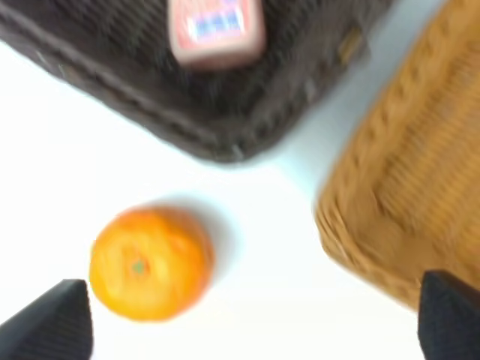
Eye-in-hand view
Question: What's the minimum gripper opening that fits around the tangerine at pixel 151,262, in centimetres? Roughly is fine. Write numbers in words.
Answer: Seven centimetres

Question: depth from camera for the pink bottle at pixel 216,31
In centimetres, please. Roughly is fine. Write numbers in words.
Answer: Twenty-four centimetres

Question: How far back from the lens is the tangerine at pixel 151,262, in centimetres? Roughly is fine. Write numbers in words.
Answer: Twenty-five centimetres

